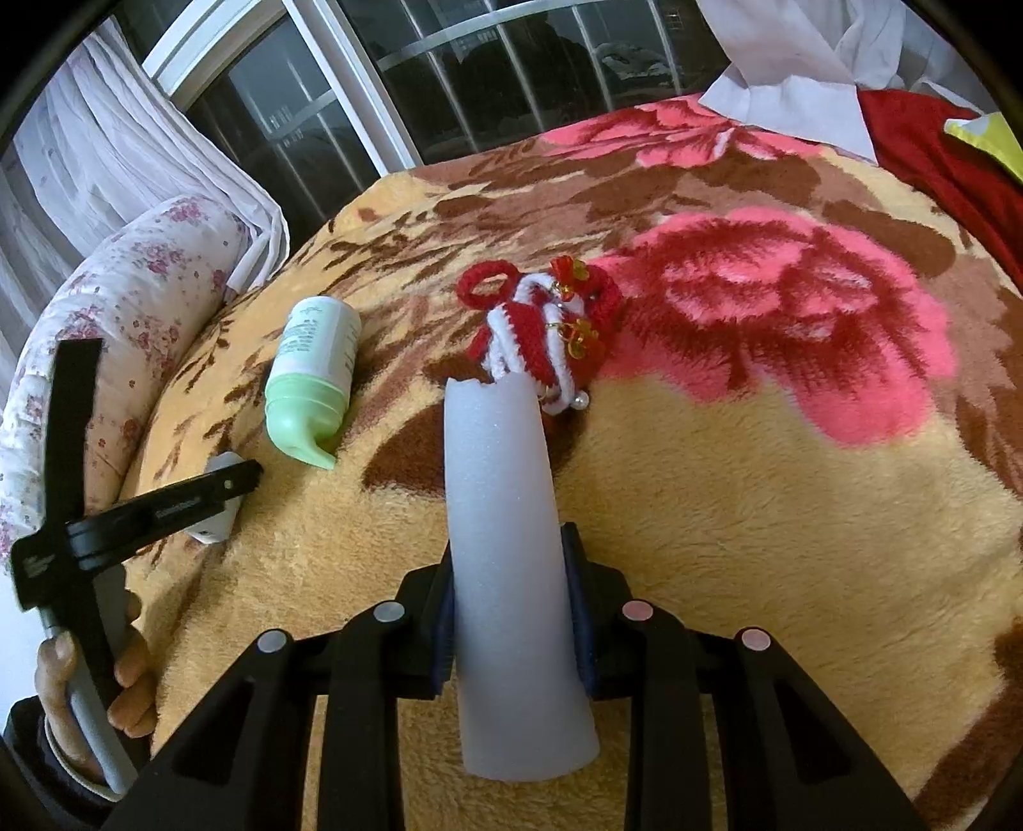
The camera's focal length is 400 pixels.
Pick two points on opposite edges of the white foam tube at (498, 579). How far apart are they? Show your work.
Physical span ≈ 2.8 cm
Edges: (455, 585), (565, 572)
Apparent span = √((565 − 455)² + (585 − 572)²) = 111 px
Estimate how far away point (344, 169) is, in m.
0.522
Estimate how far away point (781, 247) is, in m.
0.156
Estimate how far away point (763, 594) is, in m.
0.090
